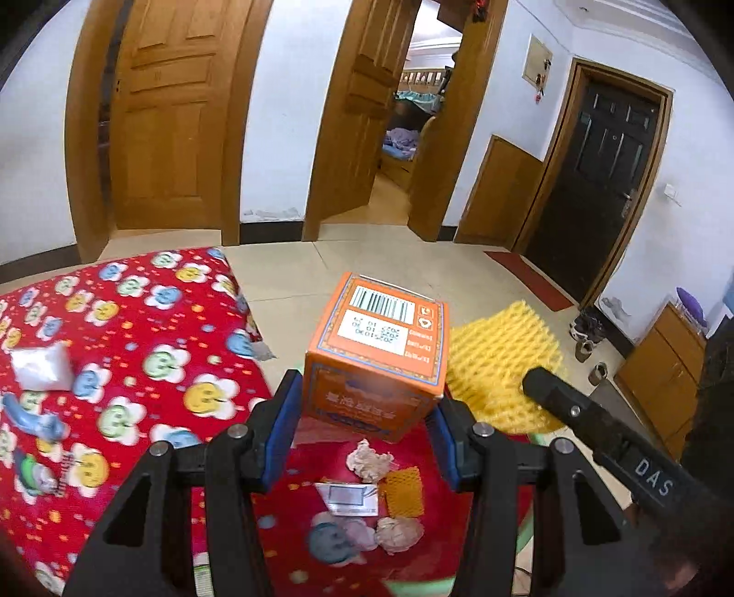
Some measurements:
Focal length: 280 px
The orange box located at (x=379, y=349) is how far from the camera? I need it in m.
0.085 m
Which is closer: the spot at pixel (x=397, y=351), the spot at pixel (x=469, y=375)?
the spot at pixel (x=397, y=351)
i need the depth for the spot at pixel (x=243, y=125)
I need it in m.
1.009 m
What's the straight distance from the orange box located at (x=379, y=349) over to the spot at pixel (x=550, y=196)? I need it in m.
2.650 m
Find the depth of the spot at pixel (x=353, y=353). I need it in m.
0.083 m
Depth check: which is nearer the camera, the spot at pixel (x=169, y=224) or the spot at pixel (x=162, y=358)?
the spot at pixel (x=162, y=358)
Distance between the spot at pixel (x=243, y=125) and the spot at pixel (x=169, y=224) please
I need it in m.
0.773 m
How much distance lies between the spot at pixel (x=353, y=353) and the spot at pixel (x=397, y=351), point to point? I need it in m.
0.014 m
